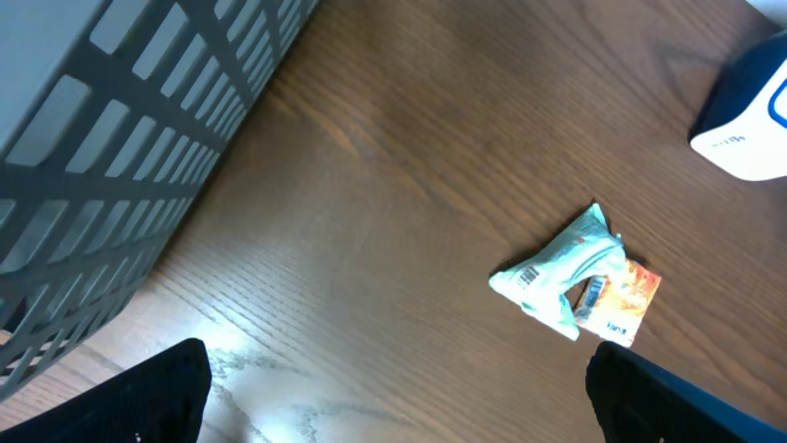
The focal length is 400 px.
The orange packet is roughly 0.05 m across.
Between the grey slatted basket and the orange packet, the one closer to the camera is the grey slatted basket.
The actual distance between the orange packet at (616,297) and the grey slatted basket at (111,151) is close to 0.39 m.
